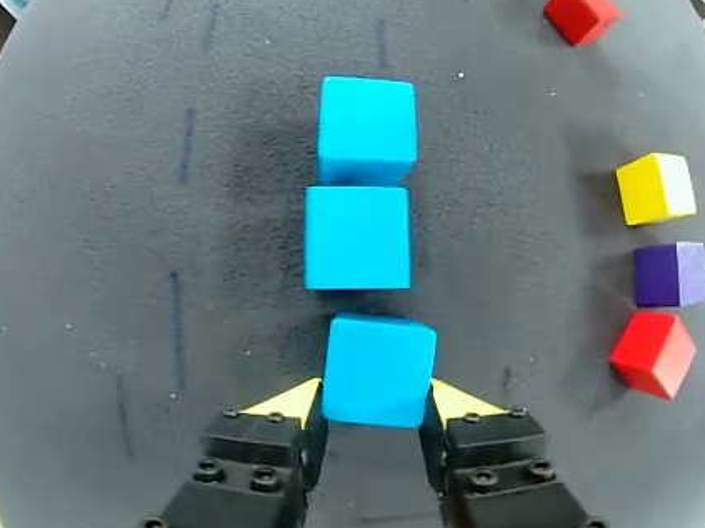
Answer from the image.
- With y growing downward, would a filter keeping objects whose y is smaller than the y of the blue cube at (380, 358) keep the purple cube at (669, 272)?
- Yes
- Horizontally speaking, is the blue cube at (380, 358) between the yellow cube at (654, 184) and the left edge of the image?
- Yes
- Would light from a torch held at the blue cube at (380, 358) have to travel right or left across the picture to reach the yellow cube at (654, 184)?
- Right
